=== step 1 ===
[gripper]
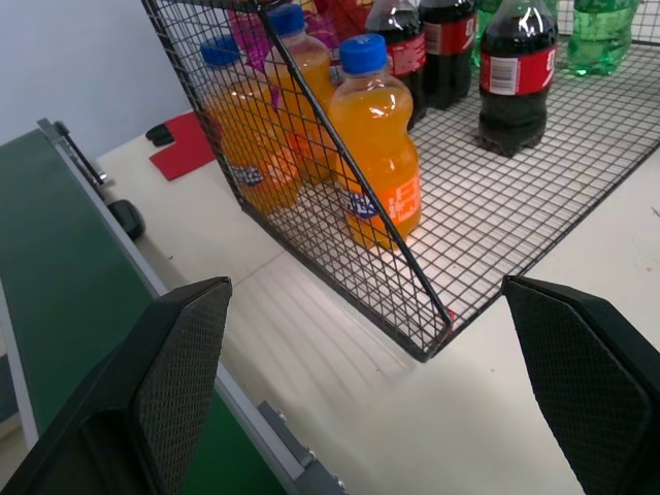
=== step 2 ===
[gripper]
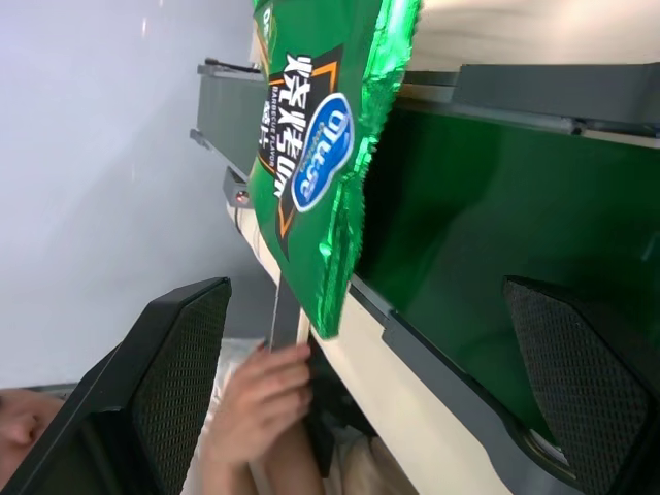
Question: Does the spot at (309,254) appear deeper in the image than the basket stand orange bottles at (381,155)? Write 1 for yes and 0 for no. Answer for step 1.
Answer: 1

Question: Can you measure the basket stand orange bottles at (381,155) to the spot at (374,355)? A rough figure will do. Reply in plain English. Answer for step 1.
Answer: The distance is about 0.13 m.

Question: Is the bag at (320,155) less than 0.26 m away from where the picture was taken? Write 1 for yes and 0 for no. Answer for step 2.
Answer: 1

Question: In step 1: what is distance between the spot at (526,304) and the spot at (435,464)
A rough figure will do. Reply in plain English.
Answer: They're about 0.16 m apart.

